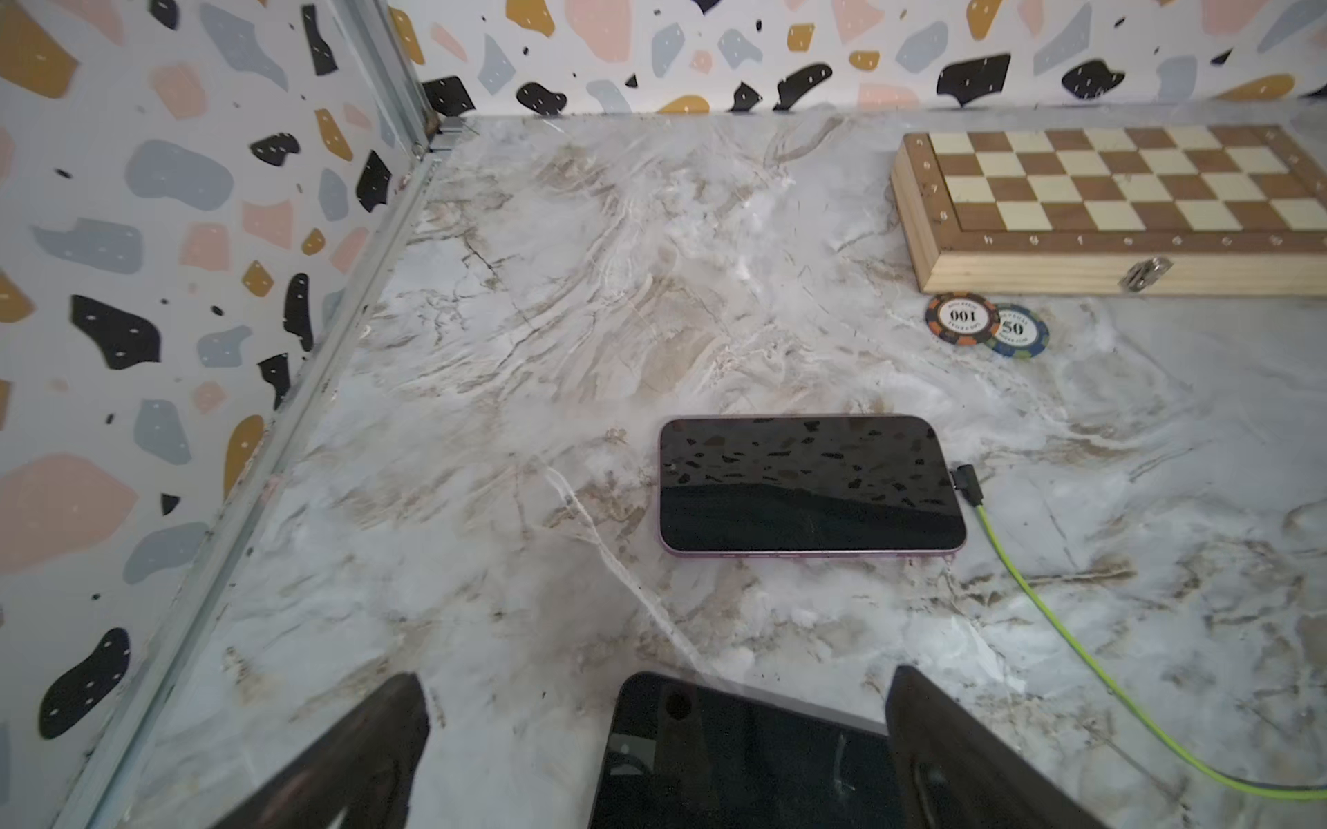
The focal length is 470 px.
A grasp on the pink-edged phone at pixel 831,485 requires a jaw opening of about 7 cm.
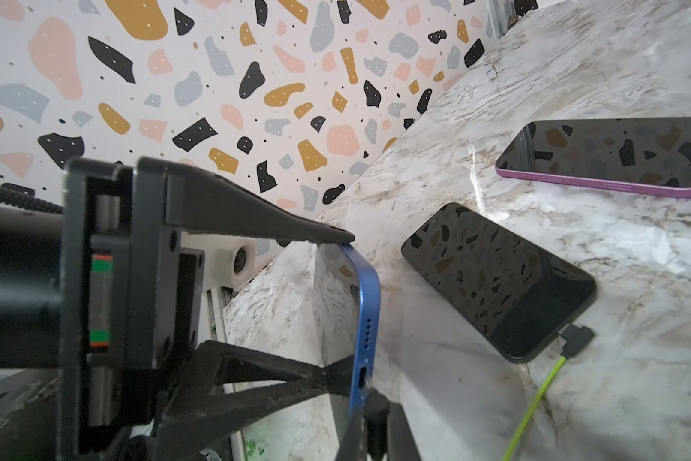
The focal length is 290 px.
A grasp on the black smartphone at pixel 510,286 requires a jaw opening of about 7 cm.
